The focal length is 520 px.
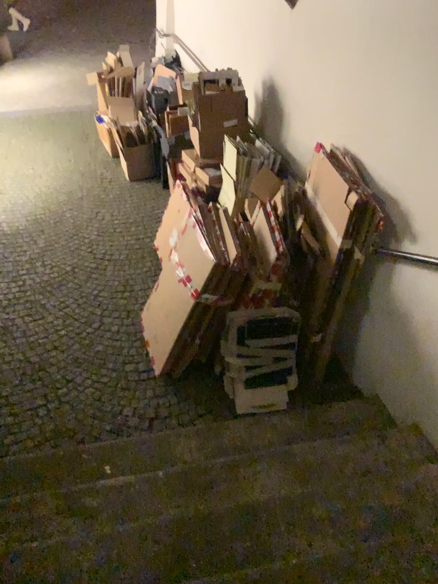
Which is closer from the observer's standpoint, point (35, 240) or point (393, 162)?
point (393, 162)

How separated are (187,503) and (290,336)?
3.69 feet

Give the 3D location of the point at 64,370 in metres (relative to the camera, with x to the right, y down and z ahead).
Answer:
(-0.95, 0.48, 3.21)

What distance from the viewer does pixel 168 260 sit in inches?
138

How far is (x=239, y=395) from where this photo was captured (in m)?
2.91

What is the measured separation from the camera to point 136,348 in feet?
11.0

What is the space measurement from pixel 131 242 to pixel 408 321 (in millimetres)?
2621

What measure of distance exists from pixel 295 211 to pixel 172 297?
89 centimetres

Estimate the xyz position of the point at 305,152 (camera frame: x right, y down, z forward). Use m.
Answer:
(0.53, -0.85, 3.18)

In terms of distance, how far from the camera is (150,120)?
495 cm

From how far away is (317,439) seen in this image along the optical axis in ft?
8.30

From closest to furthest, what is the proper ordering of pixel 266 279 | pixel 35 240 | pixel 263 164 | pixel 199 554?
pixel 199 554, pixel 266 279, pixel 263 164, pixel 35 240

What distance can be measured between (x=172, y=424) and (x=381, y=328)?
1216mm

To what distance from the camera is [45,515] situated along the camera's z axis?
213 cm

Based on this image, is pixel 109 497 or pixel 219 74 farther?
pixel 219 74

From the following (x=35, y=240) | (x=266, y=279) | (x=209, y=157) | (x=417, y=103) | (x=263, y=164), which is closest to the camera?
(x=417, y=103)

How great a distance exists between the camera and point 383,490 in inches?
81.8

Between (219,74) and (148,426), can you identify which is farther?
(219,74)

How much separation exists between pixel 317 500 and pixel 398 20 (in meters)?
1.95

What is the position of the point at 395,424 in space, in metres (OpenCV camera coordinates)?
(0.89, 0.67, 2.61)

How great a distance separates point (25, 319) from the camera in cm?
358

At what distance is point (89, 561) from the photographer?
1.85 metres

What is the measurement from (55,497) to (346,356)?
179cm
